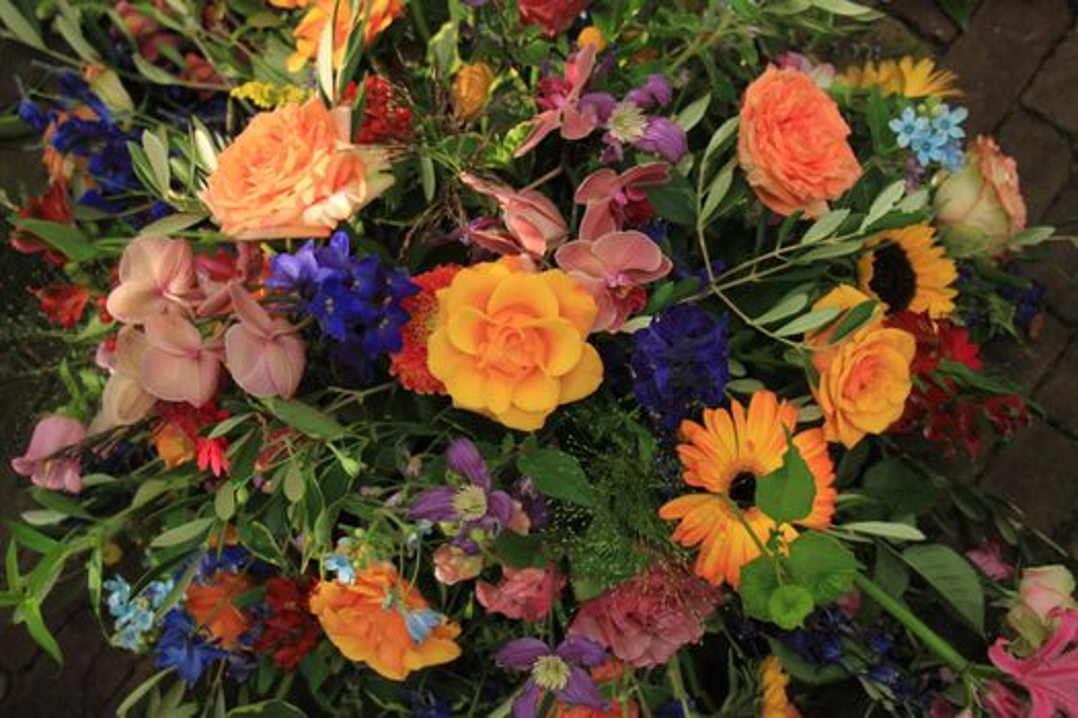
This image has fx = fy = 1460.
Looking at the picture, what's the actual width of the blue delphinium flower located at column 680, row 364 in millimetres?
51

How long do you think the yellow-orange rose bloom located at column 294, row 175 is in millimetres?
94

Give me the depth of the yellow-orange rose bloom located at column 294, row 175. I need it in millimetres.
732

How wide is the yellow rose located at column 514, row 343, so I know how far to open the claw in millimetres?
86

